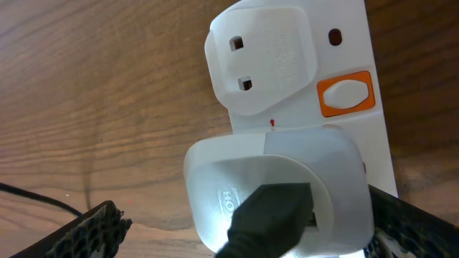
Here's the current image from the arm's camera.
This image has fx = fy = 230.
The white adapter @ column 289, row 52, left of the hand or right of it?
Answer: Right.
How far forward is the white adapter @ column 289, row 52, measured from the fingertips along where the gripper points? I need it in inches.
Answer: 1.1 in.
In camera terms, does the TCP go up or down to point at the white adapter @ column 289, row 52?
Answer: Up.
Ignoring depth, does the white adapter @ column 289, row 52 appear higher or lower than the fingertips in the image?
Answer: Higher.
